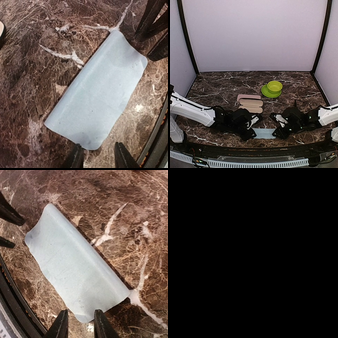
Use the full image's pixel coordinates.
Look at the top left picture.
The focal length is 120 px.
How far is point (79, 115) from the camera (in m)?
0.123
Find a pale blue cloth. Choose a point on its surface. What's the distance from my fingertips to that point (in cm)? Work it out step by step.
Where the fingertips would meet: at (99, 148), depth ≈ 9.2 cm
Pale blue cloth: at (99, 88), depth ≈ 13.4 cm
Ahead = object depth - fingertip depth = 13.4 - 9.2 = 4.2 cm
Right of the fingertips ≈ 0.1 cm
Down from the fingertips ≈ -5.0 cm
Total distance = sqrt(ahead^2 + right^2 + down^2) = sqrt(4.2^2 + 0.1^2 + (-5.0)^2) = 6.5 cm
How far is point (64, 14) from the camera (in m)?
0.144
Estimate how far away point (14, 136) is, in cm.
10.6
